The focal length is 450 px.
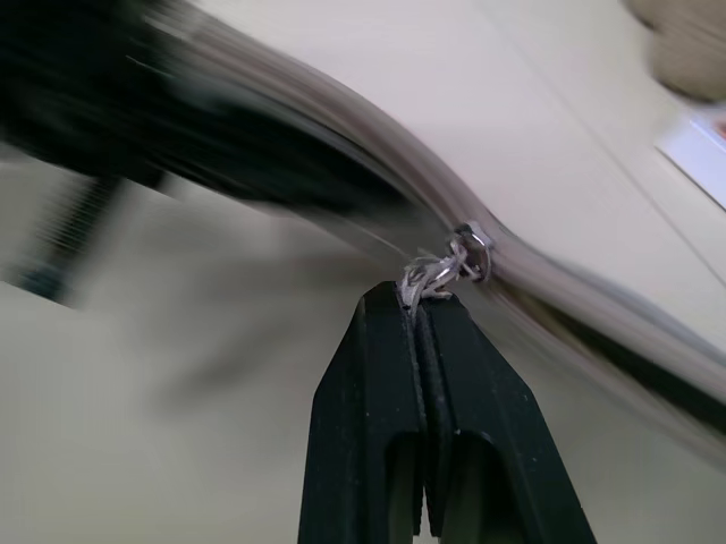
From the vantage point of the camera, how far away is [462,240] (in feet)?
0.29

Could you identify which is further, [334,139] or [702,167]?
[702,167]

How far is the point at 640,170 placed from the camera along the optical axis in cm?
29.9

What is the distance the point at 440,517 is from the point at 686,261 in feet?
0.86

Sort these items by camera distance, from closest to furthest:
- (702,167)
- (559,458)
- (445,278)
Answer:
(559,458) → (445,278) → (702,167)

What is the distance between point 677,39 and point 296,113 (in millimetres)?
393

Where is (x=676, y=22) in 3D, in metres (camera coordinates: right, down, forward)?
(0.249, -0.195, 0.348)

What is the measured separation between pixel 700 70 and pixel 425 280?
0.39 metres

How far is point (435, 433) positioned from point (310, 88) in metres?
0.08

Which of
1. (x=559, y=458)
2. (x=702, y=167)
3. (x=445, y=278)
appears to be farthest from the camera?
(x=702, y=167)

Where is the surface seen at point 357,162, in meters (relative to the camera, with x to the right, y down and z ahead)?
(0.000, -0.024, 0.098)

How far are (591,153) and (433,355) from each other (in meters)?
0.29

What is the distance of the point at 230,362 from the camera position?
0.488 ft

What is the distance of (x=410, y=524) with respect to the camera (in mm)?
62

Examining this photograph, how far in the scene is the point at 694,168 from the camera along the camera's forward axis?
29.6 centimetres

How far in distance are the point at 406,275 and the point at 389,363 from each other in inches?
0.92

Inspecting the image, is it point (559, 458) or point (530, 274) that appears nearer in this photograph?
point (559, 458)

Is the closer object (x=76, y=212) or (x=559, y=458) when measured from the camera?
(x=559, y=458)

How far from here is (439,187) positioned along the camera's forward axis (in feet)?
0.30

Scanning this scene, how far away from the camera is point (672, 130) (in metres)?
0.30

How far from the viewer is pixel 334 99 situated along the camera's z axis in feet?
0.33

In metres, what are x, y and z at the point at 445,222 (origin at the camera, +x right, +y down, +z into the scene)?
(0.018, -0.010, 0.092)

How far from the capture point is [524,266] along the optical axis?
0.296 ft
